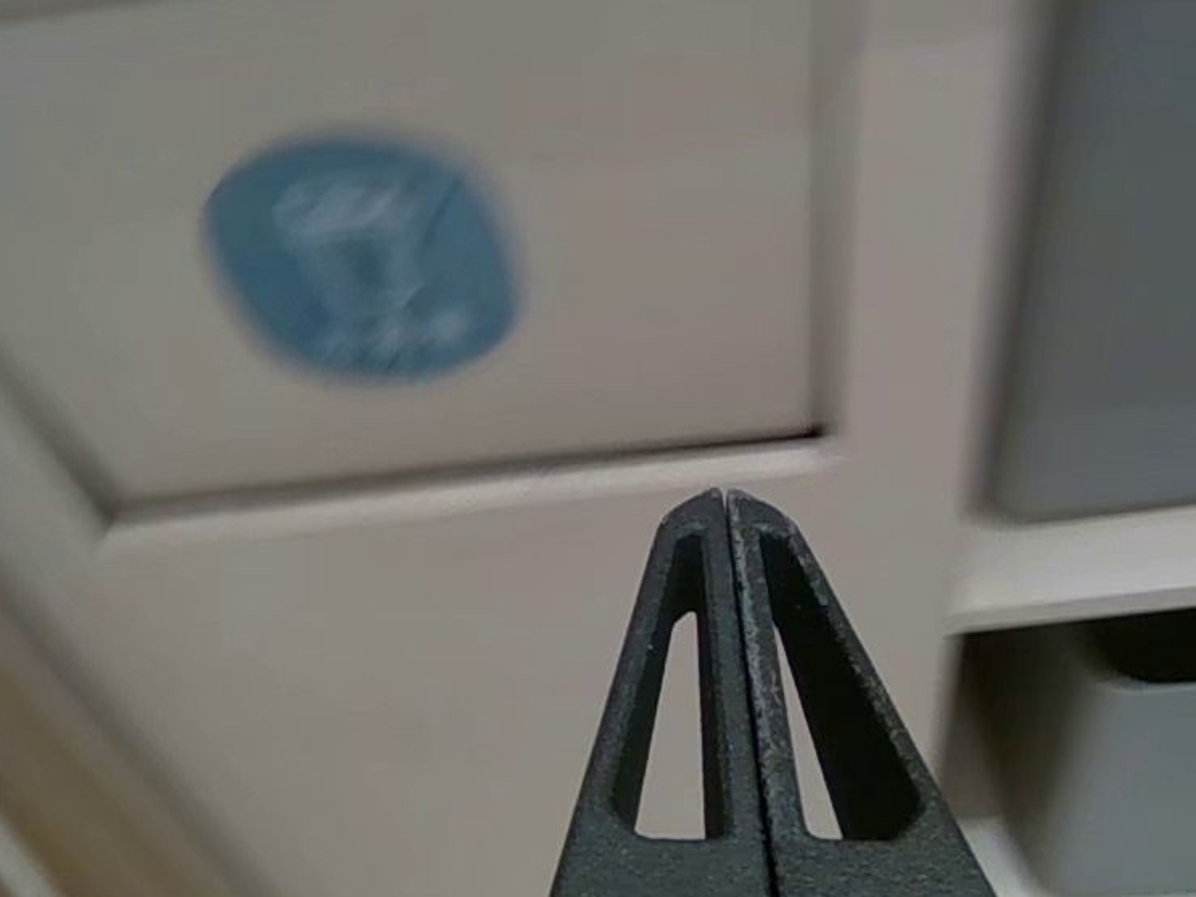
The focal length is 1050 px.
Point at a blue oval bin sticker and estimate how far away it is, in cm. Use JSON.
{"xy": [358, 256], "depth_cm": 34.4}
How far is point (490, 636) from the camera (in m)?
0.472
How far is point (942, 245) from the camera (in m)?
0.339
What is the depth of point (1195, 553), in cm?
49.8
